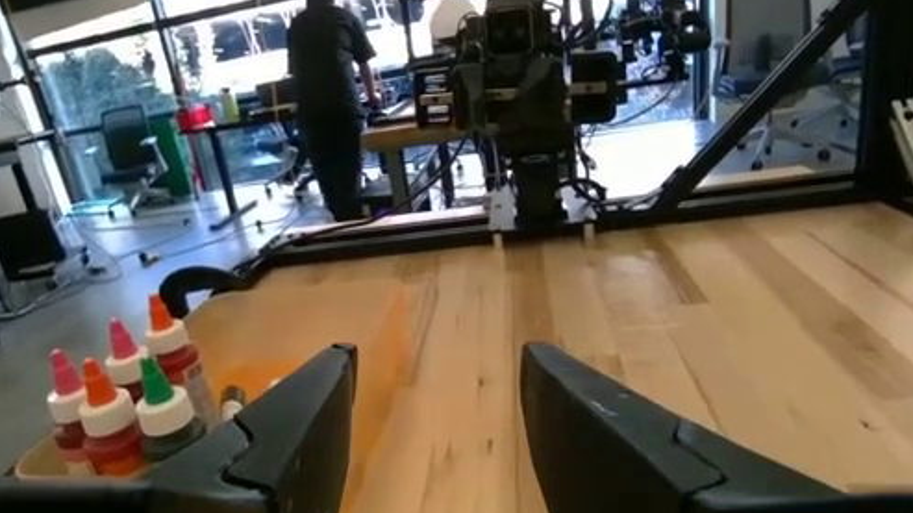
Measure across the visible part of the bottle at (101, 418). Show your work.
True size ≈ 2.7 cm
Opposite edges: (82, 421), (135, 414)
Size in pixels = sqrt((135 - 82)^2 + (421 - 414)^2) = 53 px
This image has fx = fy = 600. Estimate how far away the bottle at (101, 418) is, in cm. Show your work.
Distance = focal length * true size / size in pixels = 600 * 2.7 / 53 = 30.6 cm
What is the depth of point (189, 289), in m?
0.716
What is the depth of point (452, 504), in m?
0.341
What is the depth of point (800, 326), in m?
0.447
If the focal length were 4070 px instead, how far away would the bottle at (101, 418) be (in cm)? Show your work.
Distance = focal length * true size / size in pixels = 4070 * 2.7 / 53 = 207.3 cm
